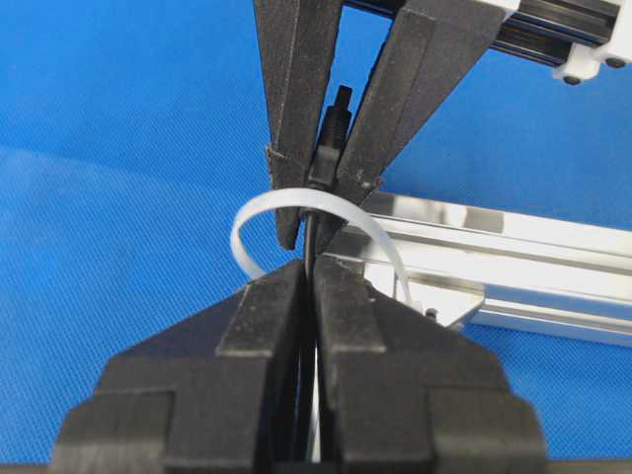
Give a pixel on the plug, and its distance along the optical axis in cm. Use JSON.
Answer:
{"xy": [331, 138], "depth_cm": 15.4}

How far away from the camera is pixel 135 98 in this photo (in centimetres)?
26.2

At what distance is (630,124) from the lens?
280 millimetres

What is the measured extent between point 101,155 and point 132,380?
0.178 meters

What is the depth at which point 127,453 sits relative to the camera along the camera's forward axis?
7.7cm

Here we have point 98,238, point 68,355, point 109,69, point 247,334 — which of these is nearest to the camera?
point 247,334

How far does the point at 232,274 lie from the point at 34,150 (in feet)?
0.305

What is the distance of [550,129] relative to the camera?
274 millimetres

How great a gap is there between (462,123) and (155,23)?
0.471 feet

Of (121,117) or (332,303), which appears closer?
(332,303)

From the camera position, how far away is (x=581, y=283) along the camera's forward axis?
0.649 ft

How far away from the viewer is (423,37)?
134mm

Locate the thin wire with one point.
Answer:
(312, 238)

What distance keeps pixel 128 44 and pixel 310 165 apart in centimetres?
16.4

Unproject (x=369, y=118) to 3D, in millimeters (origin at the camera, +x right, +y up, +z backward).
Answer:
(13, 29, -145)

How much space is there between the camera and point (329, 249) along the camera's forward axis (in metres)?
0.196

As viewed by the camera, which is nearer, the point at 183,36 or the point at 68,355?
the point at 68,355

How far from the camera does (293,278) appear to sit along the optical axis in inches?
5.24

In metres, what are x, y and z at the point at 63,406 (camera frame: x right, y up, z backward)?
(-0.074, -0.048, -0.192)
